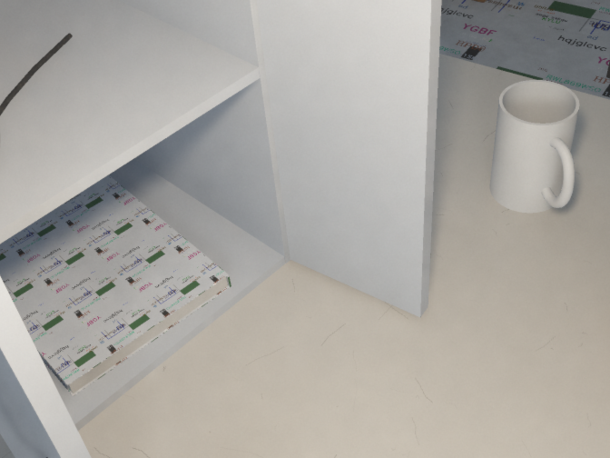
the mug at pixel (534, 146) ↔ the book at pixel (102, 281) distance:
411 mm
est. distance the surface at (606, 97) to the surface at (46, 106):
1758 mm
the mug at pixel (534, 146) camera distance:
736 mm
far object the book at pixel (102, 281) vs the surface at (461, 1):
the surface at (461, 1)
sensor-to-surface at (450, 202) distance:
812 mm
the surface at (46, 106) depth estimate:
602 mm
